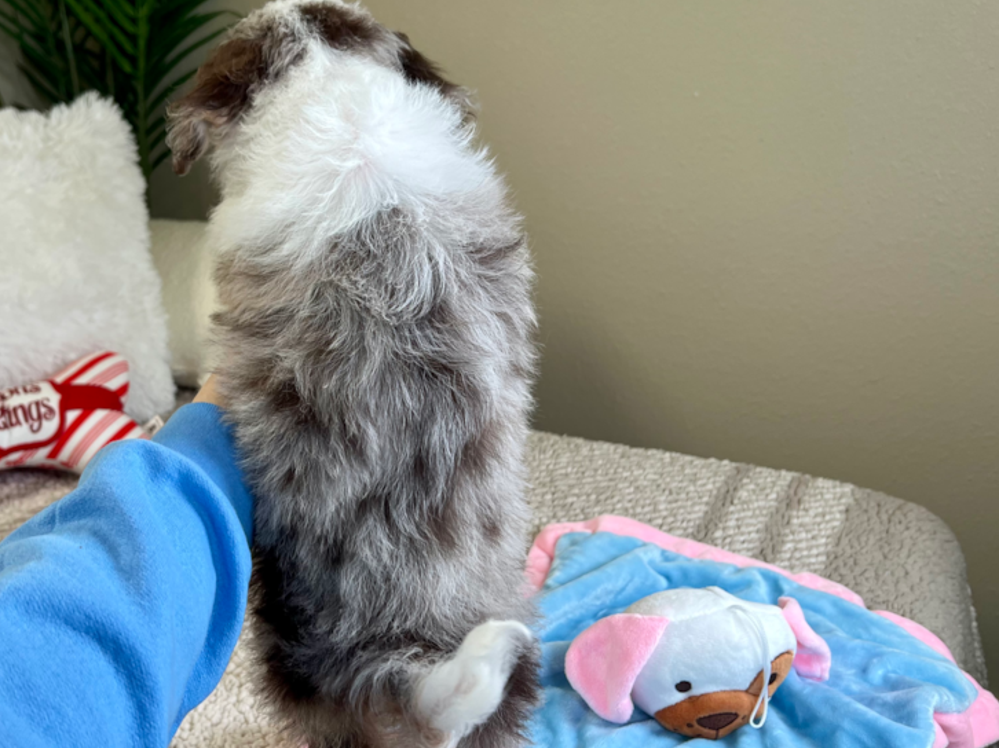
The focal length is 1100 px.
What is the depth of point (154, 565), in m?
0.51
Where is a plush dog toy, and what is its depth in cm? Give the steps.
Pixel: (695, 659)
Opposite edges: (566, 670), (827, 648)
Apparent size = √((827 − 566)² + (670 − 648)²) = 262 px
Real size ≈ 17.4 cm
Distance from the camera = focal length × real size / apparent size = 1100 × 17.4 / 262 = 73.1 cm
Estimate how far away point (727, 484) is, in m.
1.04
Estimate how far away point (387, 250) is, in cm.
59.2
